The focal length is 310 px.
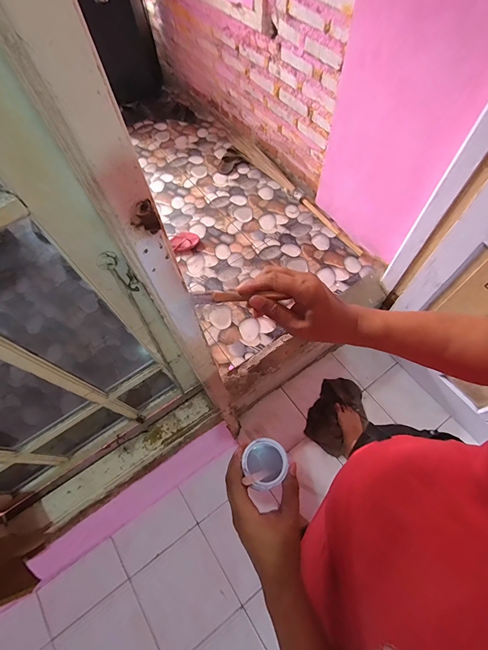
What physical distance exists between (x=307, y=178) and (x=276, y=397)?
1.04 meters

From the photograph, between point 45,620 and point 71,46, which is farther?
point 45,620

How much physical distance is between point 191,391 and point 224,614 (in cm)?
83.5

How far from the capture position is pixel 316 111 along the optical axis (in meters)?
1.22

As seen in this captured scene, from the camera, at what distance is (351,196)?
1.27 meters

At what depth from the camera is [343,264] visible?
1325 millimetres

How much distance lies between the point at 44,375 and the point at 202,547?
1041 millimetres

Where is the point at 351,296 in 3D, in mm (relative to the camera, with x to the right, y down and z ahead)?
(438, -116, 1275)

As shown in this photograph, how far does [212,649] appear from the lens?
107.2 cm

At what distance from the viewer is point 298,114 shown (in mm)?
1308

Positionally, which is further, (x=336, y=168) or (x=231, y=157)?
(x=231, y=157)

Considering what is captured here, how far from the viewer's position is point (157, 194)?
1587mm

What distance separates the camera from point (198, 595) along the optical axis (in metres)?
1.13

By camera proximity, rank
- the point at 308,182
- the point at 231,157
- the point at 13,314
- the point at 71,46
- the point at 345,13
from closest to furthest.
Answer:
the point at 71,46 → the point at 345,13 → the point at 13,314 → the point at 308,182 → the point at 231,157

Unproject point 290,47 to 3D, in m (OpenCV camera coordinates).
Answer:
(0.171, -1.023, 1.159)

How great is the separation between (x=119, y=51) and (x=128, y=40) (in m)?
0.08

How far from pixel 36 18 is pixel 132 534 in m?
1.49

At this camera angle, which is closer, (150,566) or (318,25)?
(318,25)

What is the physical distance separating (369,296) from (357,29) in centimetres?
86.0

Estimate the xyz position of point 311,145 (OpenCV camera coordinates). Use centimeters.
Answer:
(28.9, -76.7, 134.1)

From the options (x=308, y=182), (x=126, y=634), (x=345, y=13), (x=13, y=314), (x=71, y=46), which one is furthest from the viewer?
(x=308, y=182)

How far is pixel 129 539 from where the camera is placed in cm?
122.4

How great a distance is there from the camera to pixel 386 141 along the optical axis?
3.367 feet
